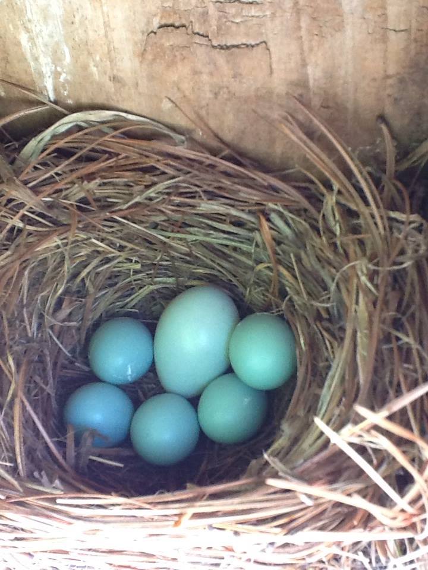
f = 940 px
the pale blue egg located at (194, 339) z-depth - 23.2 cm
the spot at pixel (111, 416) z-depth - 23.6 cm
the spot at pixel (277, 407) z-depth - 23.3 cm
the spot at pixel (44, 363) z-depth - 23.9 cm
the spot at pixel (138, 192) z-depth - 23.6 cm
true distance the spot at pixel (277, 407) to the pale blue egg located at (194, 339) - 2.7 cm
real distance the spot at pixel (44, 363) to the spot at pixel (138, 192) - 4.9 cm
